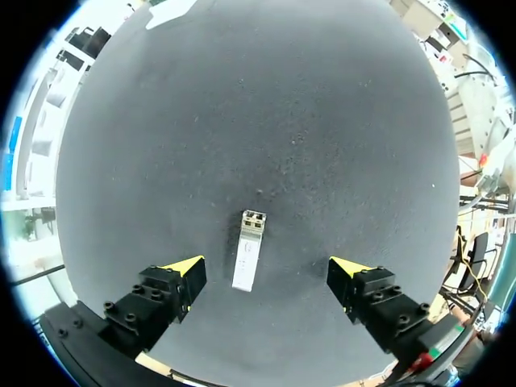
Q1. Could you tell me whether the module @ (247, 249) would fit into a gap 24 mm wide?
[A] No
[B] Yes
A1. [B]

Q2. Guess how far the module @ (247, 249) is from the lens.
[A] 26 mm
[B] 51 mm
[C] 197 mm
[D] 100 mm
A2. [D]

